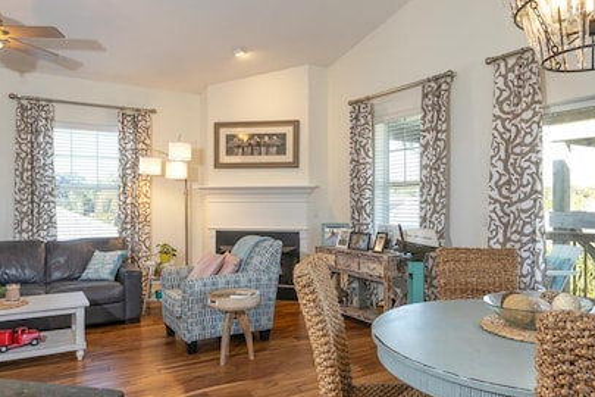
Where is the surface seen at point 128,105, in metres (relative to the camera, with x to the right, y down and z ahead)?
(-2.15, -1.19, 5.94)

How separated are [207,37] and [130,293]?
275 cm

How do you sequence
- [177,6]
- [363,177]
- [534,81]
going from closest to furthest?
[534,81]
[177,6]
[363,177]

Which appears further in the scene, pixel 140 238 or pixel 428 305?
pixel 140 238

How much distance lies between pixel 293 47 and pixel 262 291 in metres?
2.79

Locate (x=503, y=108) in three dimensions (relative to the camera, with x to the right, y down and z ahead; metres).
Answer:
(1.63, -0.71, 3.44)

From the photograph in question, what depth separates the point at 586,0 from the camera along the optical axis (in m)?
1.45

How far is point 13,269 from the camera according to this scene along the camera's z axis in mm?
4694

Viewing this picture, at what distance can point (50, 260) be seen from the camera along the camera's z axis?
4.88 m

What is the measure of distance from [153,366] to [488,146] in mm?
3200

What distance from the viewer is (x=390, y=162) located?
4.96 m

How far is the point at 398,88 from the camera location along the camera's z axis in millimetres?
4543

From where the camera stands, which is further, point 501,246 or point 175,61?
point 175,61

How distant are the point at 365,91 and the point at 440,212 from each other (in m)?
1.80

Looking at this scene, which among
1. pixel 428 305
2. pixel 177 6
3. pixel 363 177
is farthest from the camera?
pixel 363 177

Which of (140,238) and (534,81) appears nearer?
(534,81)

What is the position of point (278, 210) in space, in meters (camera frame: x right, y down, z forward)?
(-0.22, 0.16, 5.64)

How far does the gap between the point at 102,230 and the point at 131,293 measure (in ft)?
4.97

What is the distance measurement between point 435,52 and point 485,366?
3.62 metres

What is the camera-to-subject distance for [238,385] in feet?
9.87

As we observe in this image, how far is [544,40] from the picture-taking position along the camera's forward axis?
5.31 ft

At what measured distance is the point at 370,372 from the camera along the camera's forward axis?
3.20 metres

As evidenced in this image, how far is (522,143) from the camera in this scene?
3285 mm
